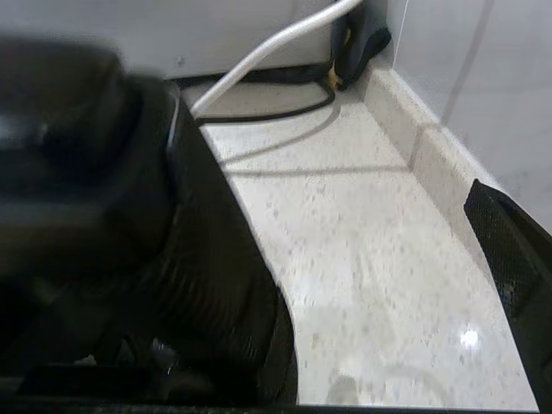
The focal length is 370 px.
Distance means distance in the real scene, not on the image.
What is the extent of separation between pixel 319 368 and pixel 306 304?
0.040 metres

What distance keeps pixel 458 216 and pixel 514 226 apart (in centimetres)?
19.0

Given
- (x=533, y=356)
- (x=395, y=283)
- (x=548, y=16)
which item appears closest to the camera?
(x=533, y=356)

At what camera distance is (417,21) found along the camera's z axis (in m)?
0.296

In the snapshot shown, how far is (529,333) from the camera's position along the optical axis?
73mm

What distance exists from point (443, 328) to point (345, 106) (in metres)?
0.245

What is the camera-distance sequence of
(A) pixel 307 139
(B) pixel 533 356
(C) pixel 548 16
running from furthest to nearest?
1. (A) pixel 307 139
2. (C) pixel 548 16
3. (B) pixel 533 356

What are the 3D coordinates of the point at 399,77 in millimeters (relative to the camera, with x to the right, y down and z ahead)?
(115, -120, 337)

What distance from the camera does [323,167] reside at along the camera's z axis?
321 millimetres

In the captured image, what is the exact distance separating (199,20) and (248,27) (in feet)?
0.152

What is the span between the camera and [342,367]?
0.203 meters

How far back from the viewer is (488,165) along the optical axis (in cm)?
24.0

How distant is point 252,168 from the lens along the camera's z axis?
1.052 ft

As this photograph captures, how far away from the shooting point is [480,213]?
3.81 inches

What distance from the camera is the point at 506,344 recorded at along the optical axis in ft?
0.676

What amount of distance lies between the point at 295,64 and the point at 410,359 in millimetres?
313

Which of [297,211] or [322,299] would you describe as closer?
[322,299]

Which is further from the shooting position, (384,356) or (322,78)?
(322,78)

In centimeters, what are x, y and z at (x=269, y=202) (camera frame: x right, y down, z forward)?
(-0.5, -0.3, 29.4)

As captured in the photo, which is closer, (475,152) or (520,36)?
(520,36)

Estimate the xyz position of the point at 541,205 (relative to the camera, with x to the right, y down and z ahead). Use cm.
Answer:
(15.3, -0.1, 20.2)

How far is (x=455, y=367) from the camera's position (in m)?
0.199

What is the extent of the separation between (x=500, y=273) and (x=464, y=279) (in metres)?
0.170
